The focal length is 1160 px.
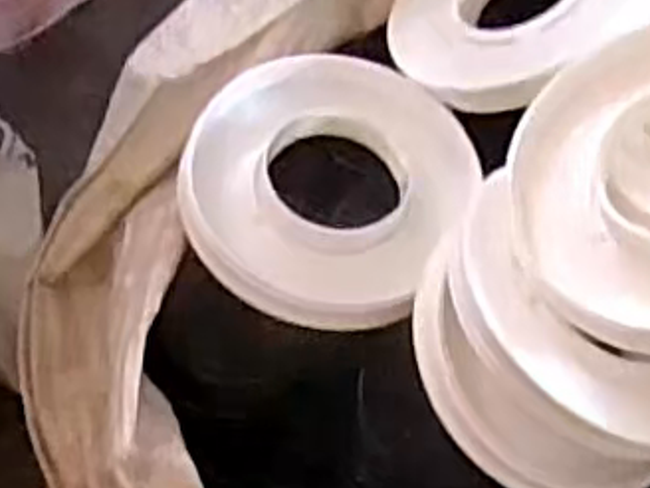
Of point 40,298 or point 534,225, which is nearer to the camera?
point 534,225

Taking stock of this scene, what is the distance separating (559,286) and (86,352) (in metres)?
0.22

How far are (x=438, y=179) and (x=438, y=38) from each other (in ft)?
0.24

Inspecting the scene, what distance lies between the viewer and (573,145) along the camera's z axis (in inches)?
17.63

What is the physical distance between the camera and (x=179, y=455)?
0.44m

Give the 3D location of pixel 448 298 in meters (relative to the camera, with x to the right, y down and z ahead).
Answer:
(0.048, 0.021, 0.445)

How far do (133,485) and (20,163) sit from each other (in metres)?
0.59

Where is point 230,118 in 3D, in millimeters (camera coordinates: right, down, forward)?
(-40, -54, 501)

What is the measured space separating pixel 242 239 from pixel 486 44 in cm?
14.5

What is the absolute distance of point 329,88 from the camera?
20.41 inches

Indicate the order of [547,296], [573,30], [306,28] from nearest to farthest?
[547,296] < [573,30] < [306,28]

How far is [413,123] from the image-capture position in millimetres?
516

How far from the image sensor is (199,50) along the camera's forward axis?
0.54 m

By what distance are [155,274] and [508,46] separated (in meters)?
0.19

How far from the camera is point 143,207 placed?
513 millimetres

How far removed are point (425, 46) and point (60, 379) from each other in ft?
0.74

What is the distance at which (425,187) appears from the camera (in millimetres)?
503

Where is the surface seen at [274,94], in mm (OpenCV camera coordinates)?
(-22, -66, 512)

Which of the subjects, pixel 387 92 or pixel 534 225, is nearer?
pixel 534 225

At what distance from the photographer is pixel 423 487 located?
448mm

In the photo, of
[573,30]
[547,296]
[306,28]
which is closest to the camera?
[547,296]

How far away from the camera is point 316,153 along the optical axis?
0.51 meters

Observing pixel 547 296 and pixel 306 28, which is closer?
pixel 547 296
